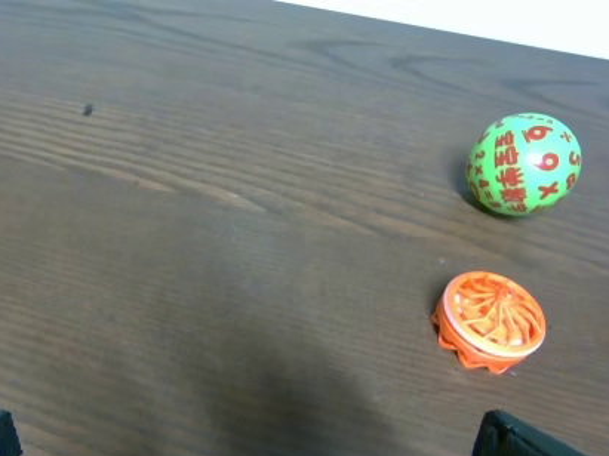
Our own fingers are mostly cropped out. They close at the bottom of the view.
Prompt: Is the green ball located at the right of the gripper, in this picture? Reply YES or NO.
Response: YES

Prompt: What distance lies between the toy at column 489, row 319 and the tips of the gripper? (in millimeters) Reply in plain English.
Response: roughly 195 millimeters

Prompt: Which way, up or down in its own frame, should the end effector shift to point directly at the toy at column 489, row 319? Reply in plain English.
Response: Go down.

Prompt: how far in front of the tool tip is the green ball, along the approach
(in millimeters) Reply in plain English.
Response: It's 215 millimeters.

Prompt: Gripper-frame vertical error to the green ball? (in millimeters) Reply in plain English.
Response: You need 4 millimeters up.

